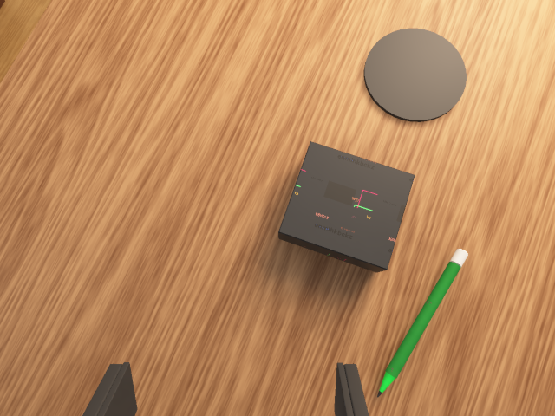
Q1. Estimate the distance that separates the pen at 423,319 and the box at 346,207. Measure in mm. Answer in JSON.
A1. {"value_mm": 111}

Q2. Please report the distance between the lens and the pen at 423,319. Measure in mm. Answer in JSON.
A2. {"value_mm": 329}

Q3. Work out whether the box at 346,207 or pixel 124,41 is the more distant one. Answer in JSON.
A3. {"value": "pixel 124,41"}

